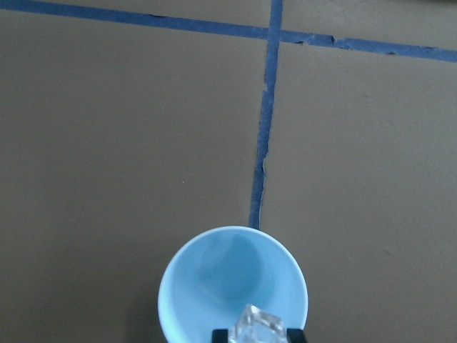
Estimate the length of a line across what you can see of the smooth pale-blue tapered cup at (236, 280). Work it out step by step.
Actual span: about 7.4 cm
Edges: (159, 293), (301, 271)
Apparent span = sqrt((301 - 159)^2 + (293 - 271)^2) = 144 px
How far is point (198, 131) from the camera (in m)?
0.26
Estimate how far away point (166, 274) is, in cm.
17.0
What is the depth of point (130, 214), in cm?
25.3
